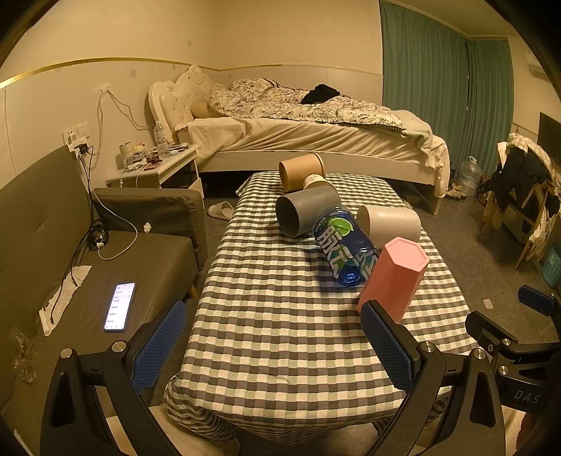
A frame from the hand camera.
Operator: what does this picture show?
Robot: a bedroom seen from a gripper's camera, with containers on a checkered table, a sofa to the left and a bed behind.
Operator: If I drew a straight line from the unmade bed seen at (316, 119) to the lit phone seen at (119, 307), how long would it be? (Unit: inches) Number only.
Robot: 53.9
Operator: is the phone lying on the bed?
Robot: no, the phone is lying on the sofa.
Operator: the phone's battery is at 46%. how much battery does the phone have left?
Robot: the phone has 46% battery left.
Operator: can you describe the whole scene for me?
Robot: it's a lived-in bedroom with a cloth-covered table in the middle, holding several cup-like containers, a blue can and a pink six-sided object. a brown sofa is on the left, and a messy bed with a nightstand is at the back near some green curtains. dark gripper parts show along the bottom and right edges.
